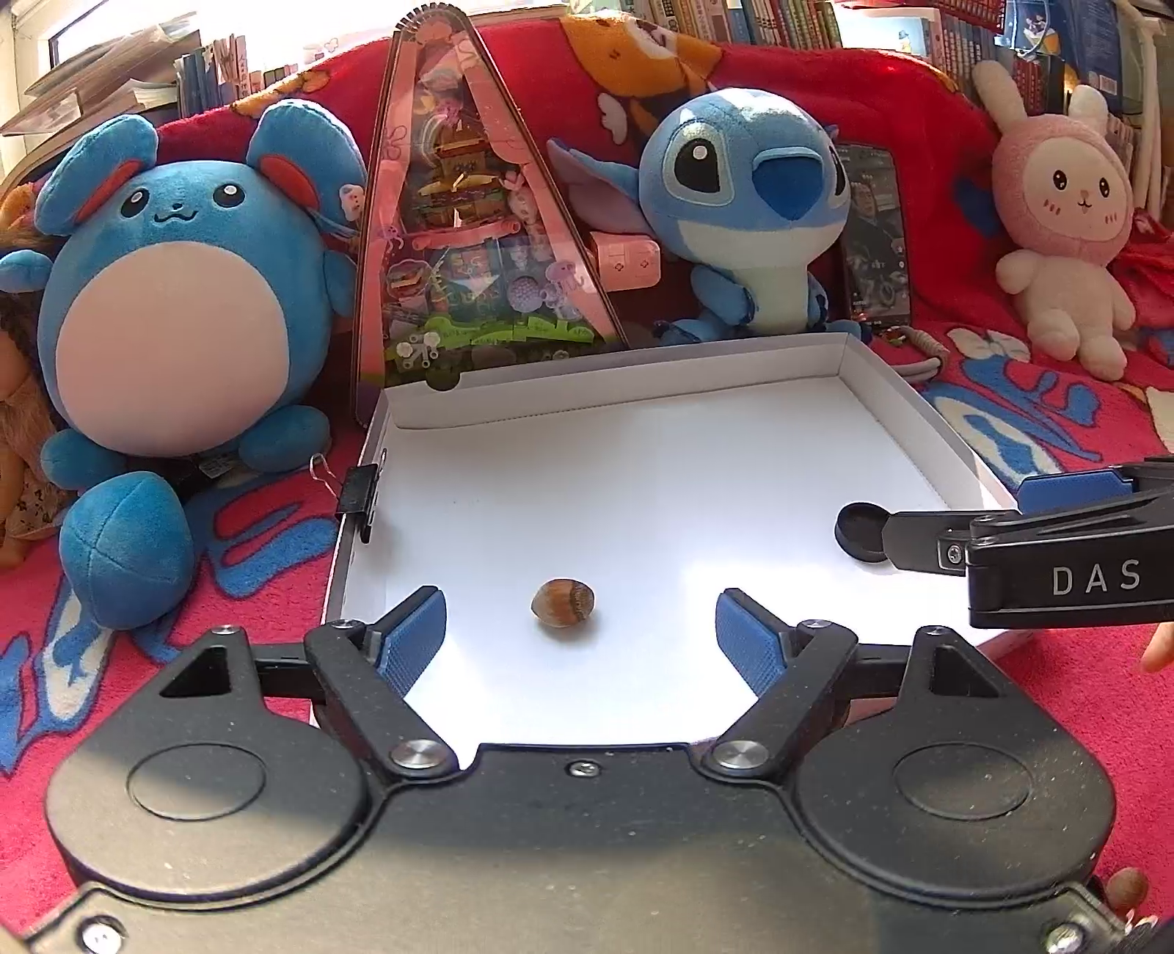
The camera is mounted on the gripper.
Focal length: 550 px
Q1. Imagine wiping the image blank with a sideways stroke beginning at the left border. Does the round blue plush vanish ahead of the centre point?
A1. yes

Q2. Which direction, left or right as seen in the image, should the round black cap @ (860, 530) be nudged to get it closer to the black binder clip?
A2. left

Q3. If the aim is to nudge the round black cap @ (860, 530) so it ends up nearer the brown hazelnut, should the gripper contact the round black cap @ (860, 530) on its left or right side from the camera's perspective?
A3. right

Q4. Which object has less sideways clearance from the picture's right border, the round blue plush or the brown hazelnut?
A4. the brown hazelnut

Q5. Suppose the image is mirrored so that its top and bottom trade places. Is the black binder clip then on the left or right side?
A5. left

